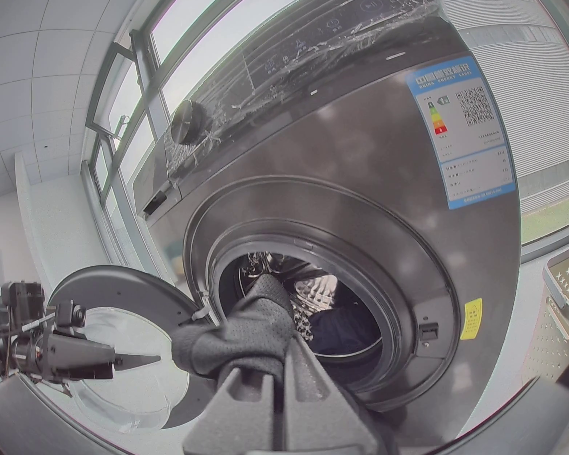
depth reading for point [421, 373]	17.8 cm
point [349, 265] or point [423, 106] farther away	Point [349, 265]
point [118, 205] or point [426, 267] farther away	Point [118, 205]
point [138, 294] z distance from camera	28.9 cm
